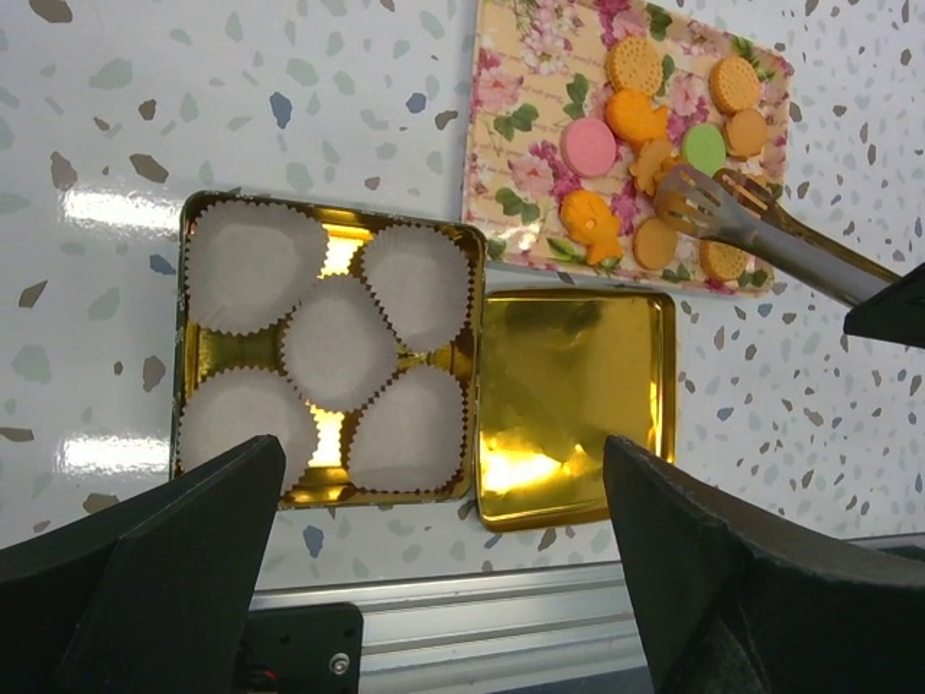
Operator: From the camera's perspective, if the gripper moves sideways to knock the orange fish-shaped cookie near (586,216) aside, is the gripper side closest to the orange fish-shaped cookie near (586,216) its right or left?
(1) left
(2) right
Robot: (2)
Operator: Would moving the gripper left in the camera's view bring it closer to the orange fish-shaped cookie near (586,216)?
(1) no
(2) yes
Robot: (1)
